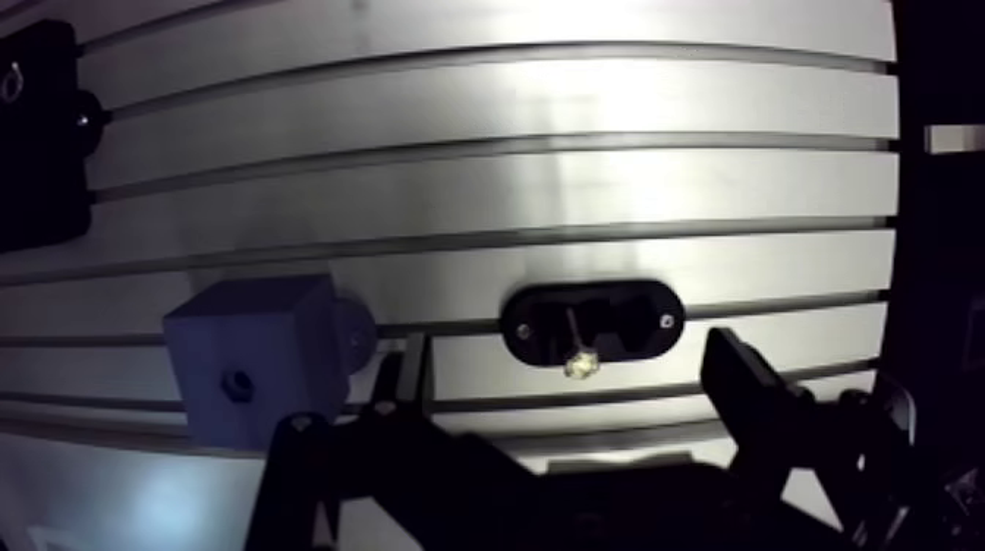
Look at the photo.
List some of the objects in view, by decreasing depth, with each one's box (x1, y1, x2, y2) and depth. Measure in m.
black box: [0, 21, 91, 252]; 0.299 m
black oval plate: [498, 280, 686, 366]; 0.290 m
purple box: [164, 276, 353, 450]; 0.254 m

